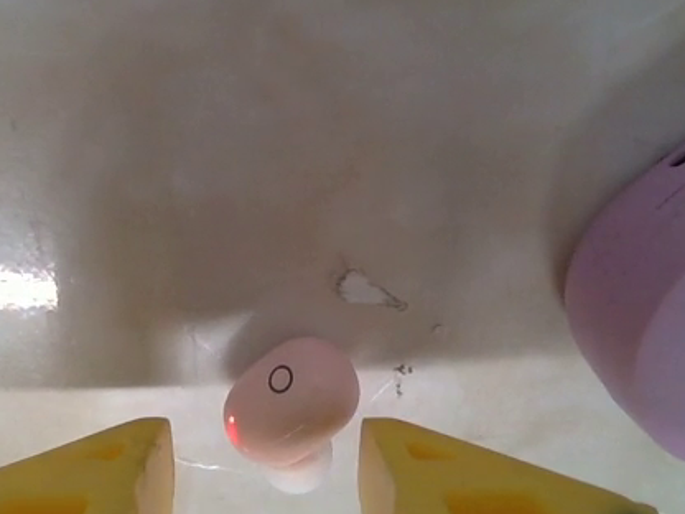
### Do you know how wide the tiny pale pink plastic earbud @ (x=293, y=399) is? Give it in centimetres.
I'd put it at 1.7 cm.

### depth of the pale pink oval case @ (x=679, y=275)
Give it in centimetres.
7.7 cm from the camera.

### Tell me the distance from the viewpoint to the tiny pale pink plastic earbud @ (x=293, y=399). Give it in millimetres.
Close to 95 mm.

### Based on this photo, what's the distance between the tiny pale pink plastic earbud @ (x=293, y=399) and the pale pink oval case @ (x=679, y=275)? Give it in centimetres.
roughly 5.3 cm

